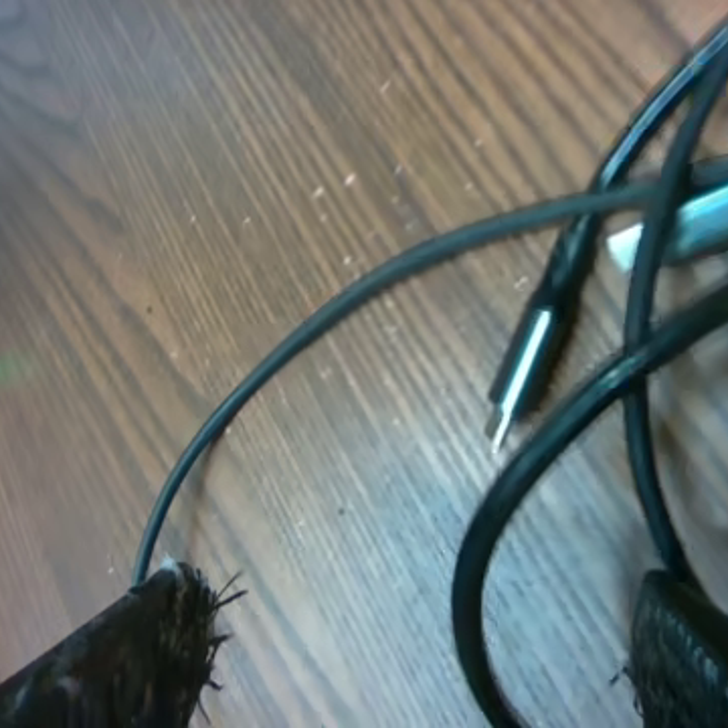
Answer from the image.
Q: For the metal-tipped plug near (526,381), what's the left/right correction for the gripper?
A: 1.9 centimeters to the right
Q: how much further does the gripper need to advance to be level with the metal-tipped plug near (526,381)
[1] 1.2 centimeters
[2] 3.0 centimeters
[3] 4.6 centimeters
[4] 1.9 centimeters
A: [3]
